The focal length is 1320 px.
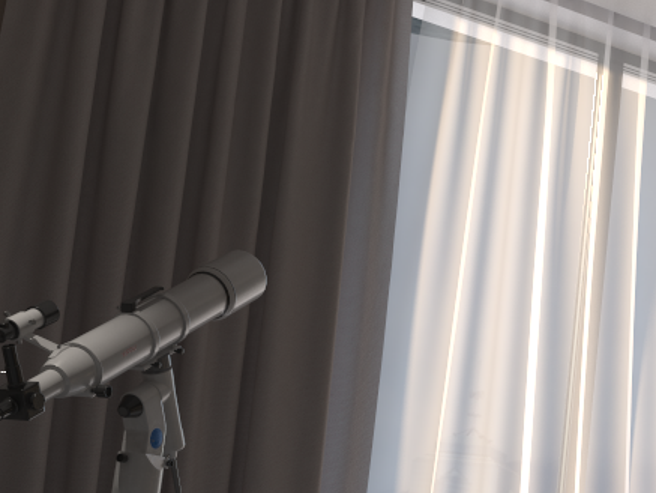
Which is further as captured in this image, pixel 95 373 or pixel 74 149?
pixel 74 149

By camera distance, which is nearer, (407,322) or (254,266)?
(254,266)

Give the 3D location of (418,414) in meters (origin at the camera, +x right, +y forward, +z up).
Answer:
(0.24, 3.67, -0.46)

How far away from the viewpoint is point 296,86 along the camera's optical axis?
11.8ft

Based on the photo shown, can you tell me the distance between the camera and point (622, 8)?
4.08 meters

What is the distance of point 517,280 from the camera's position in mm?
3864

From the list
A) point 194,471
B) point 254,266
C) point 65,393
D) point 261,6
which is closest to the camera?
point 65,393

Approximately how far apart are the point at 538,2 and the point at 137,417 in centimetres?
201

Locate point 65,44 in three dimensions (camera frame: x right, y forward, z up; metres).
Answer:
(-0.62, 3.46, 0.48)

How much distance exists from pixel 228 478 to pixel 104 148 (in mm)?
857

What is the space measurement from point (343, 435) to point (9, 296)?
86 cm

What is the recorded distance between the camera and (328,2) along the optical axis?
3715mm

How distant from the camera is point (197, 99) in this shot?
357 cm

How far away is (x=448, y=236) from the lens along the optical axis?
149 inches

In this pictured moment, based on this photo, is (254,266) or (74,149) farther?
(74,149)

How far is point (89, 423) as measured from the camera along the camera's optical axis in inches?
127

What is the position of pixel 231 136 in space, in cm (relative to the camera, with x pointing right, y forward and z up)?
(-24, 355, 28)

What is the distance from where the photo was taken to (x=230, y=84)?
3.51 m

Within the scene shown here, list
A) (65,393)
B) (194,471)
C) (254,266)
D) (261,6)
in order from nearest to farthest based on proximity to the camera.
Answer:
(65,393), (254,266), (194,471), (261,6)

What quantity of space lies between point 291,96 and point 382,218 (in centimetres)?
40

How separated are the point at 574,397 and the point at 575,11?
1211 millimetres

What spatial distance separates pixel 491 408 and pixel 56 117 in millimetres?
1384

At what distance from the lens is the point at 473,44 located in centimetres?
390
